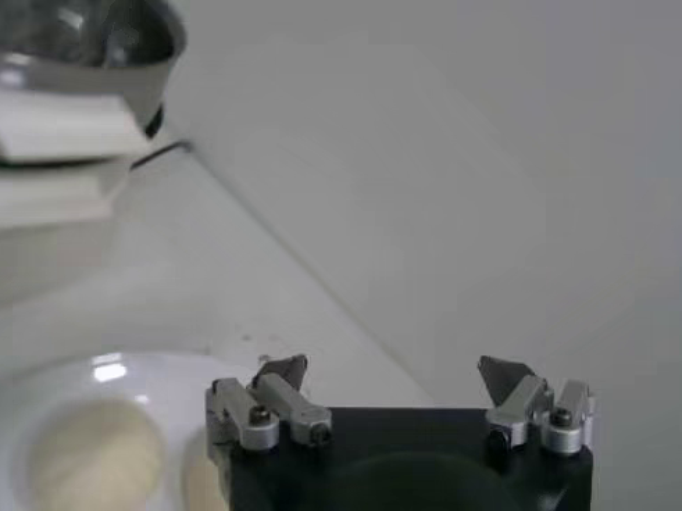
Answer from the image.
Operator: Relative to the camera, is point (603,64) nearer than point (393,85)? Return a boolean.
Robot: true
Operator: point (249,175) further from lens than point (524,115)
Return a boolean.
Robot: true
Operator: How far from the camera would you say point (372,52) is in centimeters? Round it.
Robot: ~48 cm
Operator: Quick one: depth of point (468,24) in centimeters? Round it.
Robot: ~42 cm
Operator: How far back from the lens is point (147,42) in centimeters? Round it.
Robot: ~37 cm
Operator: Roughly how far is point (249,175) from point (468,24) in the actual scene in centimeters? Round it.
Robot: ~33 cm
